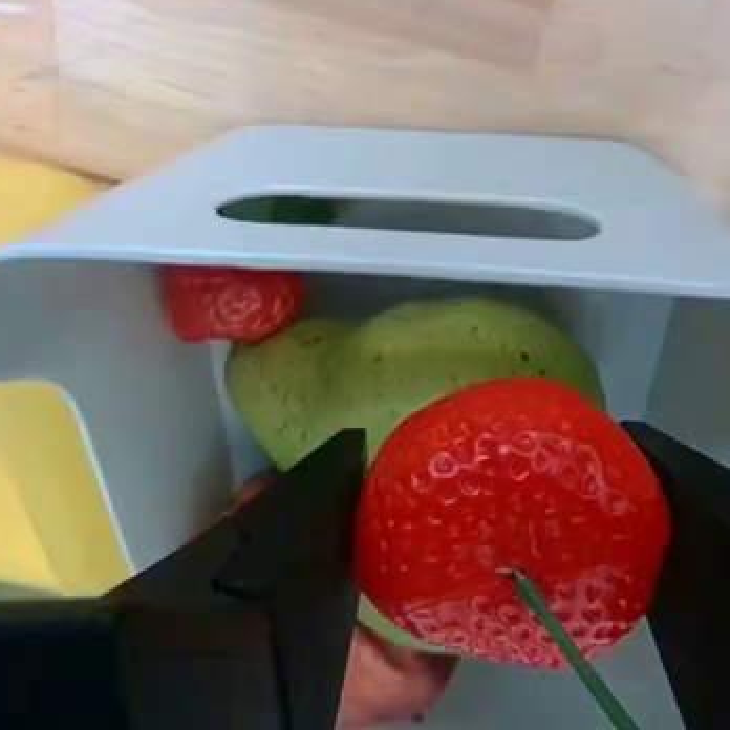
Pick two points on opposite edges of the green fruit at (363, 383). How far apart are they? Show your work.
Physical size ≈ 8.2 cm
Edge pixels: (233, 404), (579, 349)
Apparent size = √((579 - 233)² + (404 - 349)²) = 350 px
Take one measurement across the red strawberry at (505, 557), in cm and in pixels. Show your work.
Physical size ≈ 3.6 cm
Edge pixels: (485, 660), (543, 378)
Apparent size = √((543 - 485)² + (660 - 378)²) = 288 px
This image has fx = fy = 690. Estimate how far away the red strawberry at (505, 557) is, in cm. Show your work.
Distance = focal length × physical size / apparent size = 690 × 3.6 / 288 = 8.6 cm
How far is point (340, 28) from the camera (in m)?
0.147
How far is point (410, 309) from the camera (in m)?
0.148
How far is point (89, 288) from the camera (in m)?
0.132
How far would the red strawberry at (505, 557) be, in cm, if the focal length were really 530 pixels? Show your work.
Distance = focal length × physical size / apparent size = 530 × 3.6 / 288 = 6.6 cm
